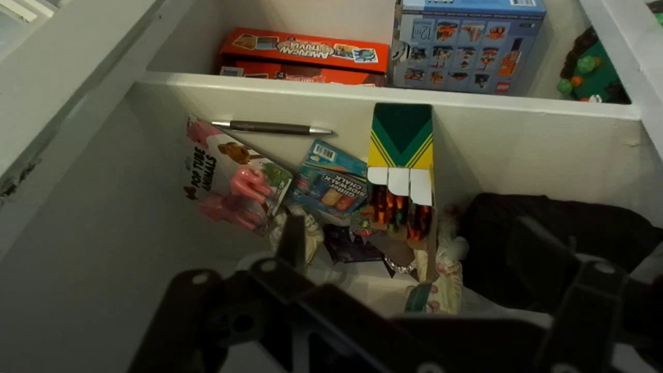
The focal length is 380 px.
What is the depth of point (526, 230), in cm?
14.6
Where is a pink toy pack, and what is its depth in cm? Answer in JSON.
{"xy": [233, 176], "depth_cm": 48.2}
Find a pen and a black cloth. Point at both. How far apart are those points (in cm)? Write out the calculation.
Pen: at (274, 127), depth: about 41.8 cm
Black cloth: at (499, 238), depth: about 43.8 cm
Gap in the image plane: about 28.5 cm
Depth gap = 43.8 - 41.8 = 2.0 cm
Distance = sqrt(gap in the image plane^2 + depth gap^2) = sqrt(28.5^2 + 2.0^2) = 28.6 cm
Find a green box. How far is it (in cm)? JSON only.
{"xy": [401, 137], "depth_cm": 34.6}
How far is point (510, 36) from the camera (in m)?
0.535
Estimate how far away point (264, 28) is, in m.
0.647
